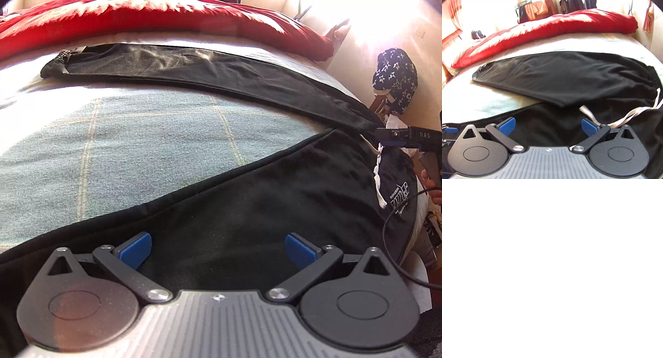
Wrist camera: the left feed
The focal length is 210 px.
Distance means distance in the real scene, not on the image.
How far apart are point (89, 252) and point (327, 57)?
1.198 metres

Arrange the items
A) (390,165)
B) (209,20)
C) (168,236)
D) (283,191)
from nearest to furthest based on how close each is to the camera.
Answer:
(168,236) < (283,191) < (390,165) < (209,20)

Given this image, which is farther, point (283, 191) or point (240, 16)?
point (240, 16)

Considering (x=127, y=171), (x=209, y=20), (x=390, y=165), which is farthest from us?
(x=209, y=20)

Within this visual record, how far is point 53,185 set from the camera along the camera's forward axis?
14.4 cm

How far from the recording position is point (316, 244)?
180 mm

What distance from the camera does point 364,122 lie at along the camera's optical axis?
1.346ft

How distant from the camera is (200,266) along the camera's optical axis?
141mm

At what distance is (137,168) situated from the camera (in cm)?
18.1

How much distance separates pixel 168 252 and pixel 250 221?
0.074m

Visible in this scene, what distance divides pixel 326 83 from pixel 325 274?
0.738 m

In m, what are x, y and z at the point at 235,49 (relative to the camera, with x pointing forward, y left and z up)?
(0.486, -0.045, 0.383)

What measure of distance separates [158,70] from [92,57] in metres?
0.168

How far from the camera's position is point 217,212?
17.1 centimetres

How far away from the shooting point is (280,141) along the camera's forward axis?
0.873 feet

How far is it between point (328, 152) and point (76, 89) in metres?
0.398

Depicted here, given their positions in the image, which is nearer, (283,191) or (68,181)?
(68,181)

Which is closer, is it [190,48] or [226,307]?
[226,307]

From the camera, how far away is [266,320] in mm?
48

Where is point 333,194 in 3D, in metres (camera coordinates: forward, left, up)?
(0.231, -0.143, -0.011)

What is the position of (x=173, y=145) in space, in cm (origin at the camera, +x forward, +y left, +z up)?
(20.9, 4.8, 4.2)

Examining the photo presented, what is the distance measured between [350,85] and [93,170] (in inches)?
79.11

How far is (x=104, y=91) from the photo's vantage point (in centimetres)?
23.9
